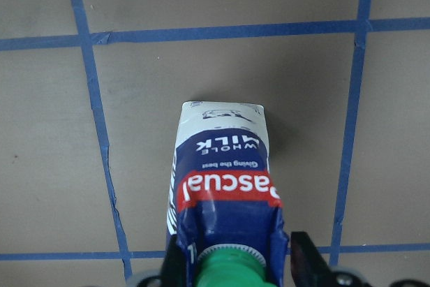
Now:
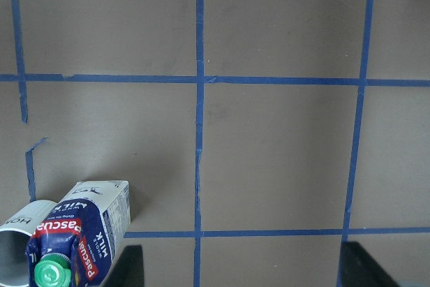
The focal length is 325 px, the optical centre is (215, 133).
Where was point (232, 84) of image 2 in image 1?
[139, 44]
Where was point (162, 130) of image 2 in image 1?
[46, 122]
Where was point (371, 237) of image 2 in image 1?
[374, 254]
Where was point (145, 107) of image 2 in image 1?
[11, 89]
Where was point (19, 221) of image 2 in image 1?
out of view
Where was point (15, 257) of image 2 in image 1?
out of view
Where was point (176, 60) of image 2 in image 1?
[39, 10]
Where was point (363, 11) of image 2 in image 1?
out of view
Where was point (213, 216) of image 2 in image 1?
[142, 233]
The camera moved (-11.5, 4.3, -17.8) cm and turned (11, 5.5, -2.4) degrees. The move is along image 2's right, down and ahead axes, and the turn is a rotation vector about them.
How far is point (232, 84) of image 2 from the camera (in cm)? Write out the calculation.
Match in image 1: (139, 44)
Lens distortion: small
Without the rotation = (139, 44) rotated by (-11, -5.5, 2.4) degrees = (111, 103)
Parallax in x = 111 − 232 = -121 px
Pixels from centre = 111 − 215 = -104 px
Depth = (focal length × move right − pixels from centre × move ahead) ÷ parallax = (325 × (-11.5) − (-104) × (-17.8)) ÷ (-121) = (-3737.5 − 1851.2) ÷ (-121) = -5588.7 ÷ (-121) = 46.2 cm
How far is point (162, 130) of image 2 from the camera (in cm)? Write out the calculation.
Match in image 1: (46, 122)
Lens distortion: small
Without the rotation = (46, 122) rotated by (-11, -5.5, 2.4) degrees = (1, 178)
Parallax in x = 1 − 162 = -161 px
Pixels from centre = 1 − 215 = -214 px
Depth = (focal length × move right − pixels from centre × move ahead) ÷ parallax = (325 × (-11.5) − (-214) × (-17.8)) ÷ (-161) = (-3737.5 − 3809.2) ÷ (-161) = -7546.7 ÷ (-161) = 46.9 cm
